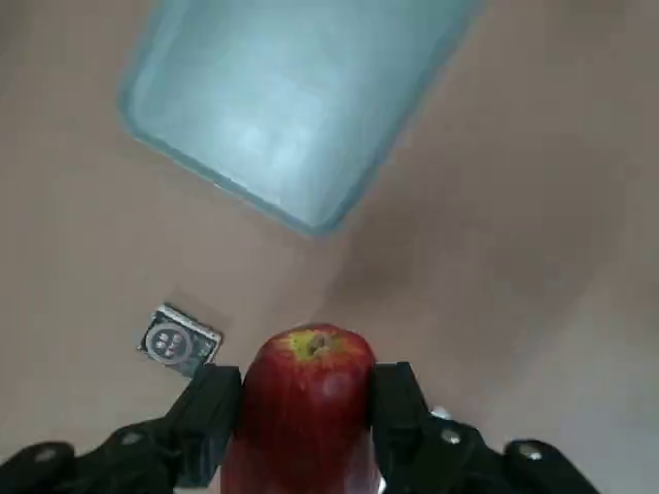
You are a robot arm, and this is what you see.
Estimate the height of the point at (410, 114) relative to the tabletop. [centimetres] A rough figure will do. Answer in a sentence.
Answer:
Relative to the tabletop, the height of the point at (410, 114) is 0 cm.
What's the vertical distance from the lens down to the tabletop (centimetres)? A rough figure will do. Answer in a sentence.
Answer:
The camera is 42 cm above the tabletop.
